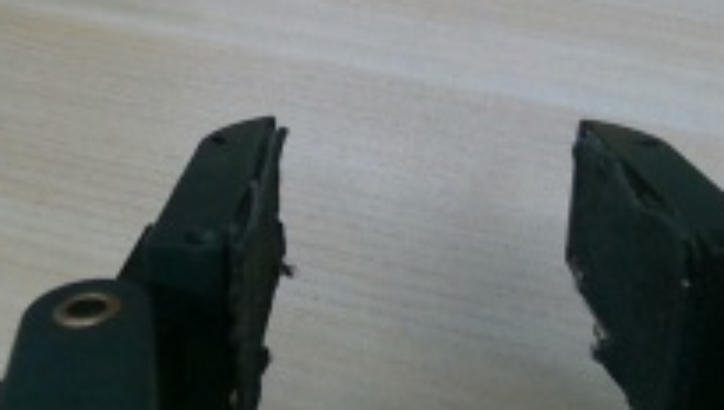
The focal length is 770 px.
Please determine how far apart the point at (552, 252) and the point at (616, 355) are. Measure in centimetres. About 5.8 centimetres.
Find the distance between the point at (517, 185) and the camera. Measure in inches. About 6.0 inches.
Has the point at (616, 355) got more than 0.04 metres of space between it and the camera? Yes.
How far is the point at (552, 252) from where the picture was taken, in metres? About 0.146 metres.
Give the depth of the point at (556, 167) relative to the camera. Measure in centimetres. About 15.1 centimetres.
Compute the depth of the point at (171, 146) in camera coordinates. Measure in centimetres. About 16.3 centimetres.
